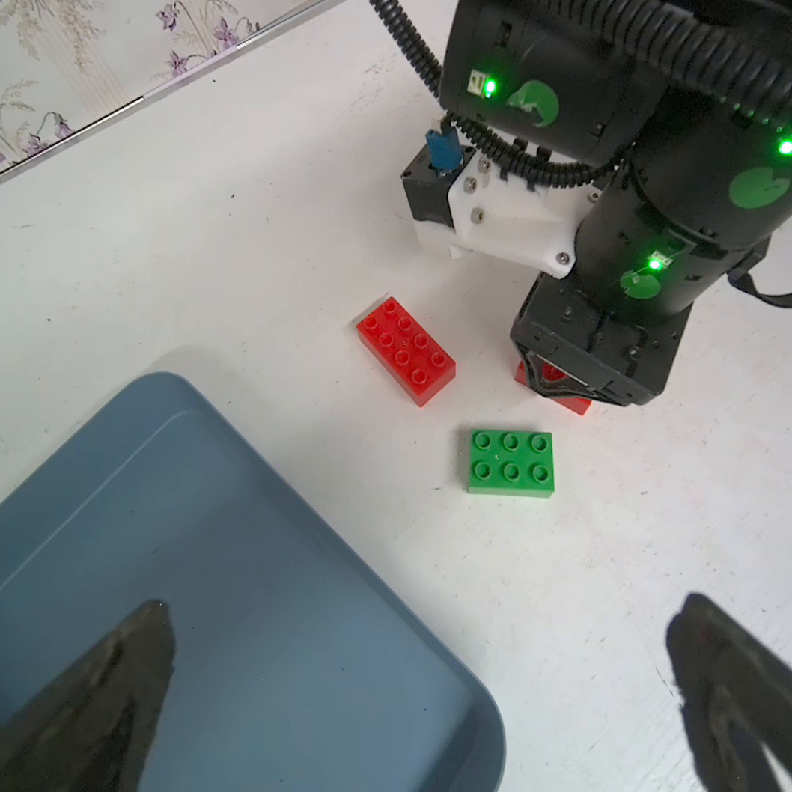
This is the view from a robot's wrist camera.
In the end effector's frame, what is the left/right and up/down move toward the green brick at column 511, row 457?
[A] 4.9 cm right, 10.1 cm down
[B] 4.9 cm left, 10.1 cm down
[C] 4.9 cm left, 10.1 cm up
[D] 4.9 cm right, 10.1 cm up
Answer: A
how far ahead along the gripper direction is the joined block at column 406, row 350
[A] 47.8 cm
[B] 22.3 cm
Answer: B
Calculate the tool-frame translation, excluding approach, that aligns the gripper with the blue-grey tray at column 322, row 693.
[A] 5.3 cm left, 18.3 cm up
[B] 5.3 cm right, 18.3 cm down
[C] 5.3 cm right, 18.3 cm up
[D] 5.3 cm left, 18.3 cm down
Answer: D
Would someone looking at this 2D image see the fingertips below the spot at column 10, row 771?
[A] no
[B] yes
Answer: A
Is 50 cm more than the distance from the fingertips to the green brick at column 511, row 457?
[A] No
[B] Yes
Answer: B
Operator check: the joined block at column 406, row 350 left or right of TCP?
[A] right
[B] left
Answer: B
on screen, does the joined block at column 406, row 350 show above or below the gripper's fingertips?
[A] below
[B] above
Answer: B
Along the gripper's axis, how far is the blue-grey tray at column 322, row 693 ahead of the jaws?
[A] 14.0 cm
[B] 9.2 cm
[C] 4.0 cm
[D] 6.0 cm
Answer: B
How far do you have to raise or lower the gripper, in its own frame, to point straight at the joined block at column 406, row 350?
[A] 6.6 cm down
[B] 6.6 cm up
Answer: A
